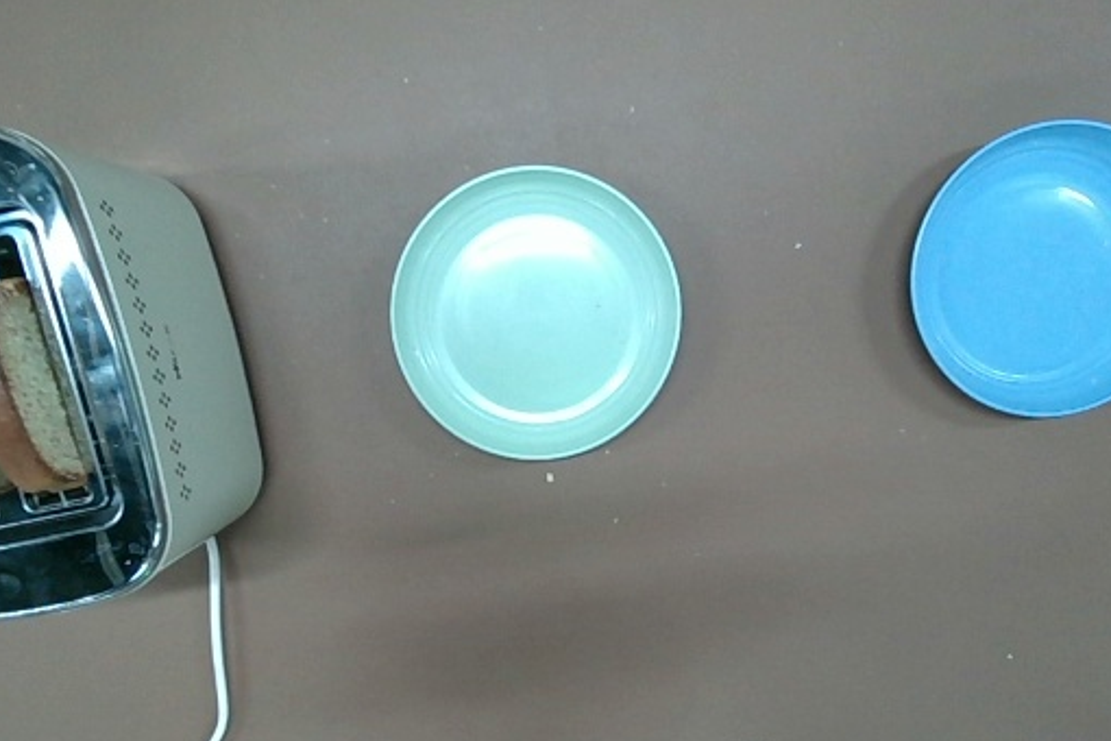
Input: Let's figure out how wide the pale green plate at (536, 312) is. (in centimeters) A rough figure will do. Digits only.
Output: 20
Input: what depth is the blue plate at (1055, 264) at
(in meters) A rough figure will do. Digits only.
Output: 0.58
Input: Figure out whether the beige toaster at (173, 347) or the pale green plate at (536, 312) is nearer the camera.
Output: beige toaster
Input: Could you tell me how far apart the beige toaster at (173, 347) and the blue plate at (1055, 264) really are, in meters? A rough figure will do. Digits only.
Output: 0.58
